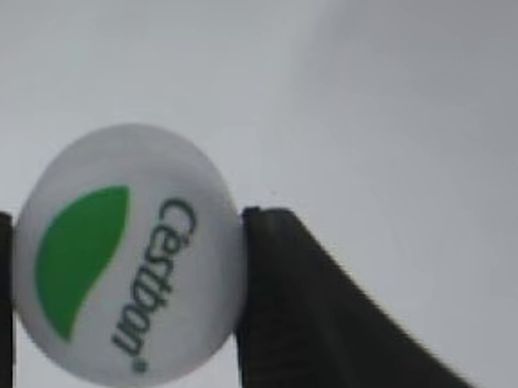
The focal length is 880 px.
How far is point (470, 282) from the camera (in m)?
0.182
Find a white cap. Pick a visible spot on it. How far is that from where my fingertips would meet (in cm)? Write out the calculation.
Where the fingertips would meet: at (130, 279), depth ≈ 12.1 cm
White cap: at (129, 262), depth ≈ 10.9 cm
Ahead = object depth − fingertip depth = 10.9 − 12.1 = -1.2 cm
Right of the fingertips ≈ 0.0 cm
Down from the fingertips ≈ -0.5 cm
Total distance = √(ahead² + right² + down²) = √((-1.2)² + 0.0² + (-0.5)²) = 1.3 cm
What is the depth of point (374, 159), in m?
0.175
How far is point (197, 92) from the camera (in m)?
0.172
